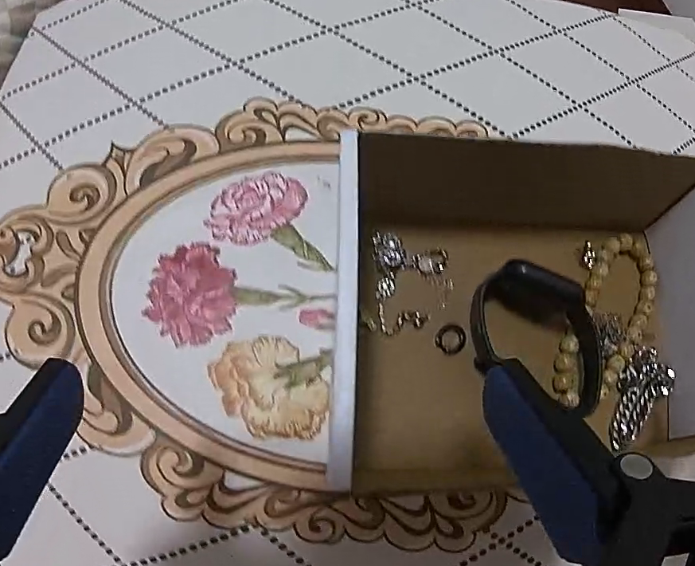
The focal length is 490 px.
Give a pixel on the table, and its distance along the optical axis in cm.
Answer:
(277, 37), 27.0 cm

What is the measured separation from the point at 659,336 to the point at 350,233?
183 millimetres

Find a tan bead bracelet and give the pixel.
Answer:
(635,292)

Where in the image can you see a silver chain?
(643,392)

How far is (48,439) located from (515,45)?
321mm

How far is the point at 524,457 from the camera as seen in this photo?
0.314ft

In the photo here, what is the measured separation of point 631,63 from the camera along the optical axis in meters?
0.287

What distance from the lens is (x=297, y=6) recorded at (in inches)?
11.03

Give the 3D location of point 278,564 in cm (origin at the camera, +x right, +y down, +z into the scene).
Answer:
(-2.5, 12.1, 18.3)

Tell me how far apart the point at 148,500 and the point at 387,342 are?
0.415ft

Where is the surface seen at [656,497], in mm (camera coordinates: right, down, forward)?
(53, 38, 65)

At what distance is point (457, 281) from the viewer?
0.226m

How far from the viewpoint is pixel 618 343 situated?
21.4 cm

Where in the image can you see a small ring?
[452,340]

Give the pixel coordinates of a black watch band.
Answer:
(532, 292)

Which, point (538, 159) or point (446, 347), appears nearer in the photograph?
point (538, 159)

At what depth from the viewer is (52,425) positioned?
0.285 feet

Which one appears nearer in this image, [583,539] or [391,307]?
[583,539]

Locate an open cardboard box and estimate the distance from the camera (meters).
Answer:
(349,316), 0.145 meters

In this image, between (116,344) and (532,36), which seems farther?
(532,36)

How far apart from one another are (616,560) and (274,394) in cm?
16.7

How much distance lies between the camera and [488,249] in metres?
0.231

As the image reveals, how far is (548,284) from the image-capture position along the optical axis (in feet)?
0.627
